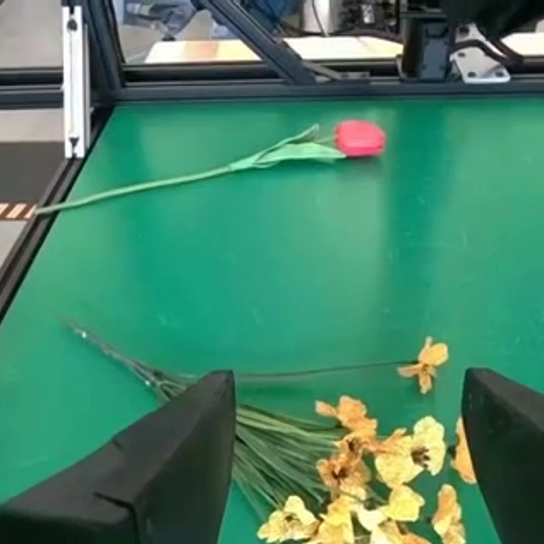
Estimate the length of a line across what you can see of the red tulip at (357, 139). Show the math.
True size: about 4.8 cm
Endpoints: (335, 139), (385, 139)
Size in the image = 385 - 335 = 50 px
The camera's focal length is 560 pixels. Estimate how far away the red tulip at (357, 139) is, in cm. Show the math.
Depth = focal length * true size / size in the image = 560 * 4.8 / 50 = 53.8 cm
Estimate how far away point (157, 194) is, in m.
0.51
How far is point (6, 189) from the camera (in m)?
2.14
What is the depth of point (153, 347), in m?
0.39
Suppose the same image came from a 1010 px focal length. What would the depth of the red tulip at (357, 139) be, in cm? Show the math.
Depth = focal length * true size / size in the image = 1010 * 4.8 / 50 = 97.0 cm
